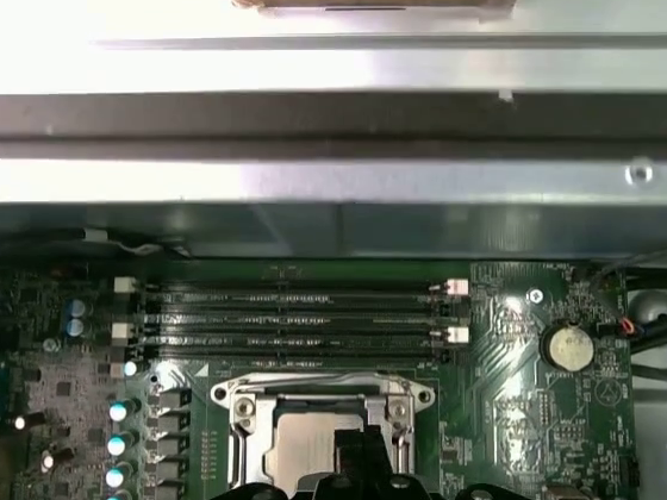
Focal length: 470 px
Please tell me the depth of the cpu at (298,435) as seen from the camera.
0.206 metres
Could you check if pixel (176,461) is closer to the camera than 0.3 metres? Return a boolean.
true
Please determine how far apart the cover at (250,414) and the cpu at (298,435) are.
0.023 metres
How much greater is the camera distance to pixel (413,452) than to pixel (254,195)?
0.132 metres
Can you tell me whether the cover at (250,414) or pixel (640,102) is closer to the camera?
pixel (640,102)
